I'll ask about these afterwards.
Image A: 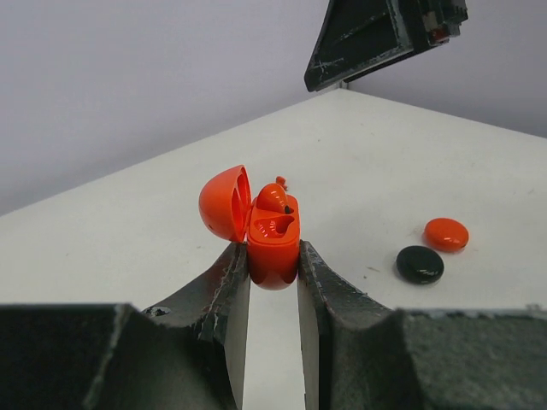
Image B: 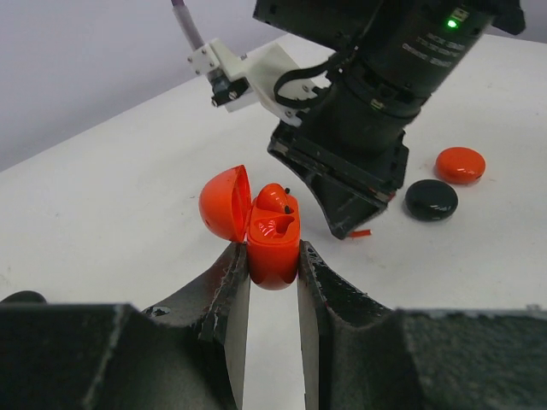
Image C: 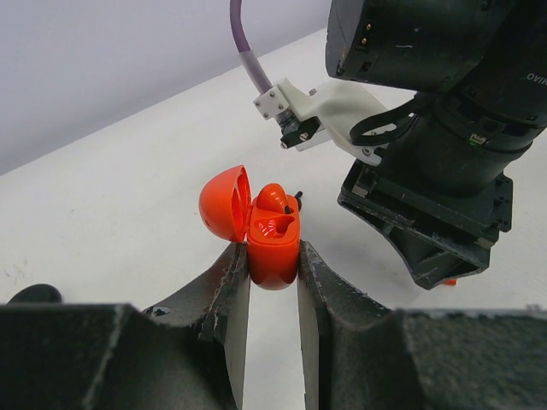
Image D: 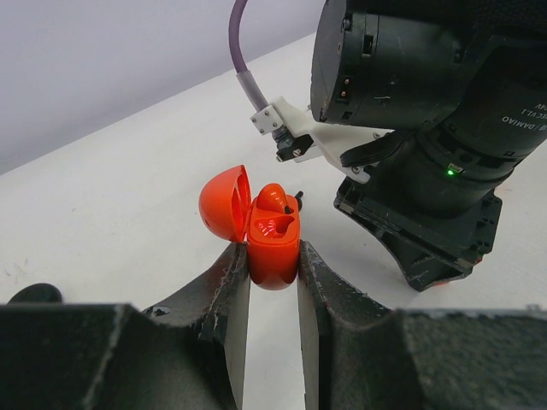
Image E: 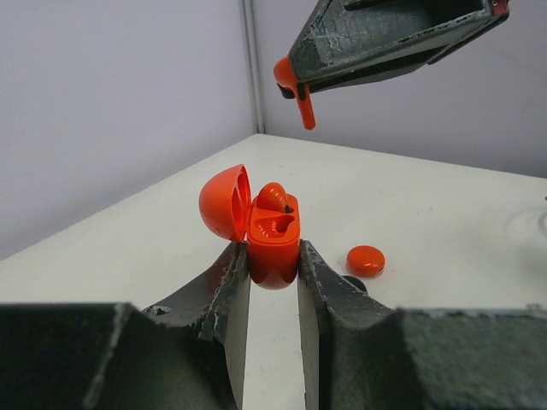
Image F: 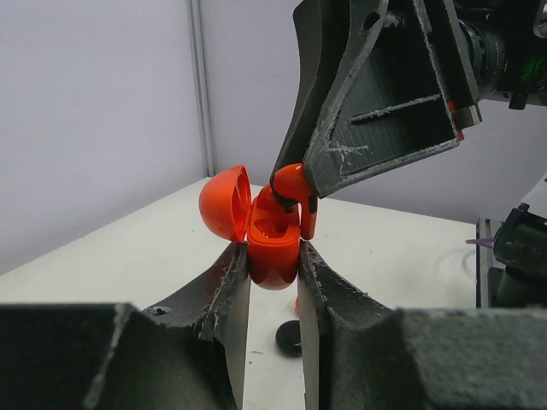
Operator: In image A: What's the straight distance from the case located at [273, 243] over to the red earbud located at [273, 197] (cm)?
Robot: About 2.9cm, straight-line.
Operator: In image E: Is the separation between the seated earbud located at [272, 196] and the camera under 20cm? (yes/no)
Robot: yes
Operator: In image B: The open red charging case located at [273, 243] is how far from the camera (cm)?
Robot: Depth: 12.1cm.
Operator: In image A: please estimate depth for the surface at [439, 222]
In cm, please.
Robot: Depth: 41.0cm.
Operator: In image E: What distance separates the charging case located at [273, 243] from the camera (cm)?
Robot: 12.1cm.
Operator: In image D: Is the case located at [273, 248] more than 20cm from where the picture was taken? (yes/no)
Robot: no
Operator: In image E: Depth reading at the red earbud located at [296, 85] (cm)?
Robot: Around 14.0cm.
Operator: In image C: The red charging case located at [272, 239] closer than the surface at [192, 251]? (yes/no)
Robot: yes
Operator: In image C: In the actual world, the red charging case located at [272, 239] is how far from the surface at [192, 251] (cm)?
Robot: Roughly 24.7cm in a straight line.
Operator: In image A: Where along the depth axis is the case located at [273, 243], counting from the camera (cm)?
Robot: Maybe 12.0cm.
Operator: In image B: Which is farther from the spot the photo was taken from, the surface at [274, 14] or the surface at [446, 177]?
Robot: The surface at [446, 177], it's more distant.
